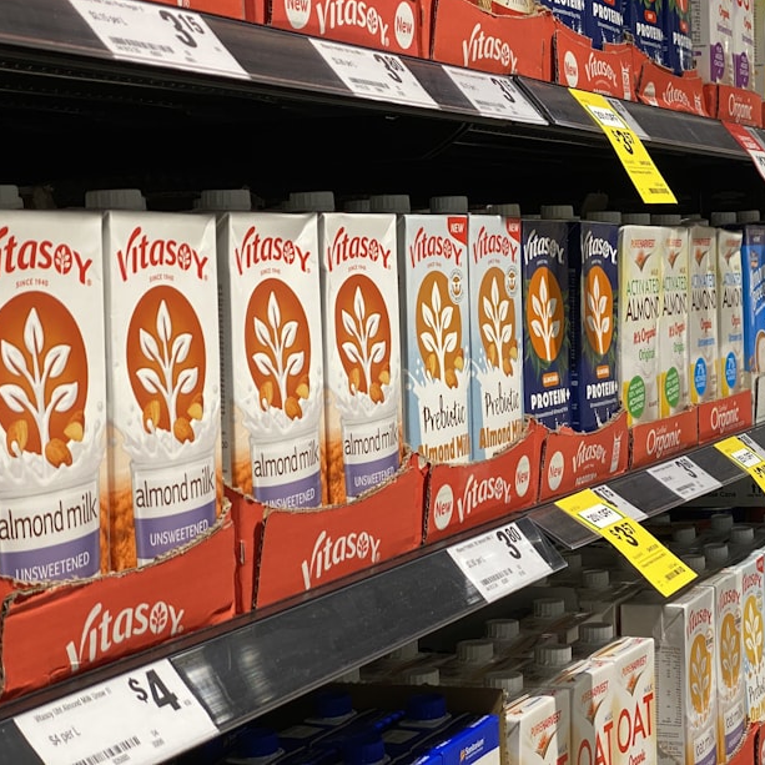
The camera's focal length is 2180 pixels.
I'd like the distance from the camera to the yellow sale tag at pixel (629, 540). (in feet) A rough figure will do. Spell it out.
Six feet
